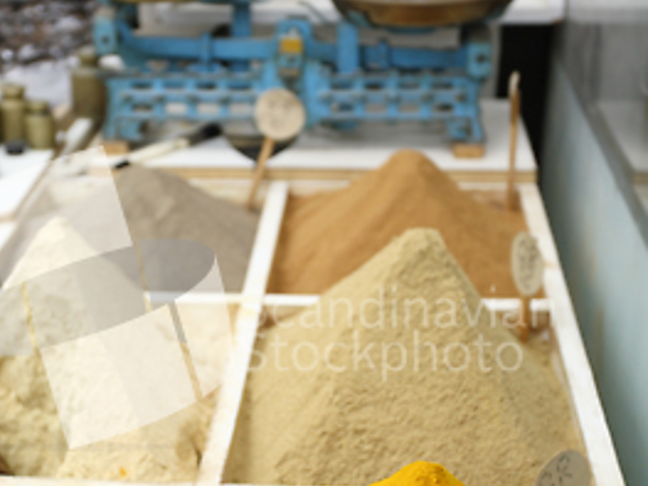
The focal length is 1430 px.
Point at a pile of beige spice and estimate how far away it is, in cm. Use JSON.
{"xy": [400, 383], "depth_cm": 126.2}
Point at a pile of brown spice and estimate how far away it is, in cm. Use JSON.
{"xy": [388, 218], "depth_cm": 153.7}
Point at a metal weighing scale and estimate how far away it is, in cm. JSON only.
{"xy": [284, 55], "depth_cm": 182.8}
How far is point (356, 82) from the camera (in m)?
1.821
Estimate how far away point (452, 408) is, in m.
1.245
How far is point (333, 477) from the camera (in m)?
1.213
